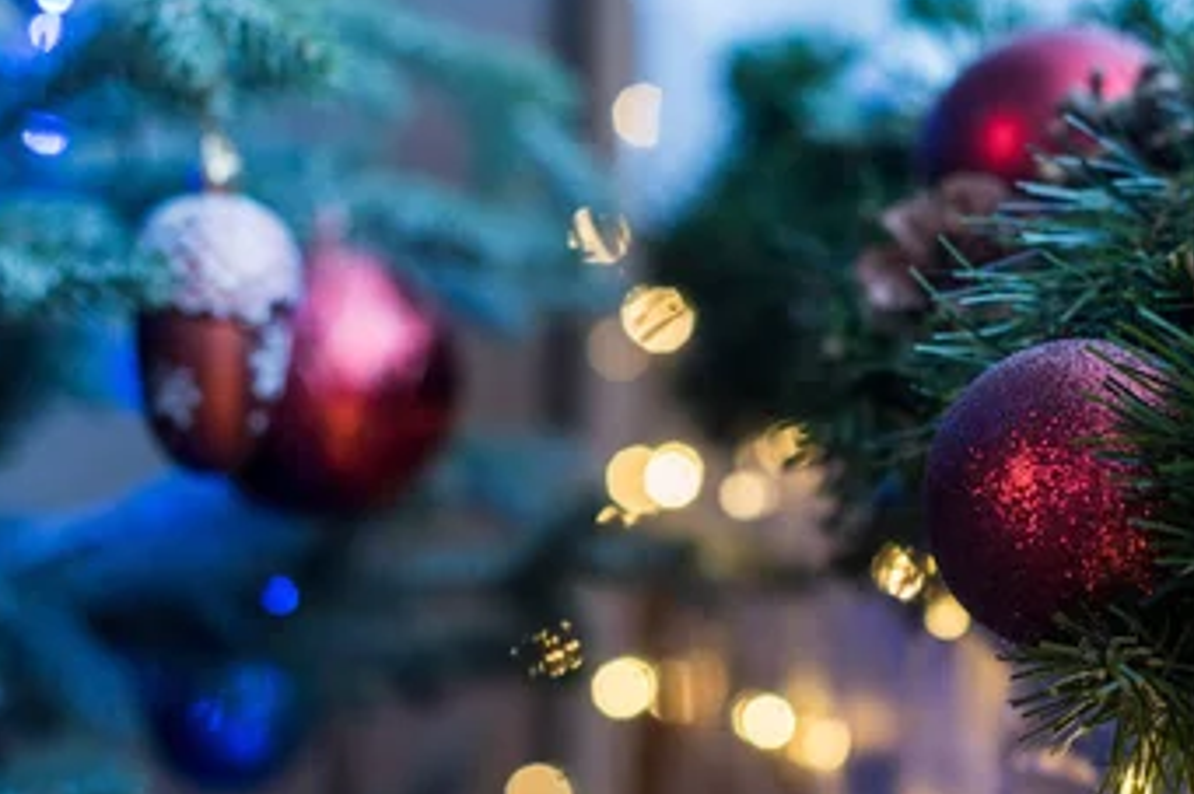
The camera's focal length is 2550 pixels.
What's the end-to-end length of the pine cone at [929, 243] in m? No need to be exact. Just the number.
Answer: 0.05
Does a 0.046 meters opening suffice to grasp the red bauble at [1038, 491] across its width? True or false?
Answer: false
Let me know the depth of the pine cone at [929, 243]. In m, please. No need to be exact. Just the number.
Answer: 0.73
